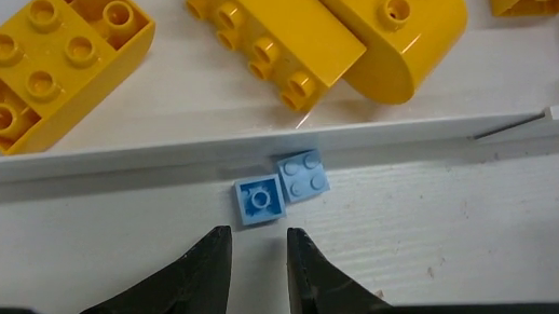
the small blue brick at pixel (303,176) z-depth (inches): 6.1
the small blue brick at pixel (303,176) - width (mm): 16
